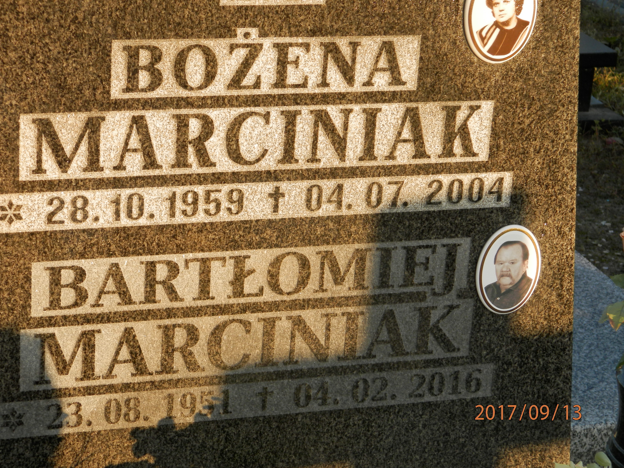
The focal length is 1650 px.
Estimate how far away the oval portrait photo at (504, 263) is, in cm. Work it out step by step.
Edge pixels: (508, 225), (508, 313)
Physical span ~ 10.6 cm
Span in pixels = 313 - 225 = 88 px
Depth = focal length * physical span / span in pixels = 1650 * 10.6 / 88 = 198.8 cm
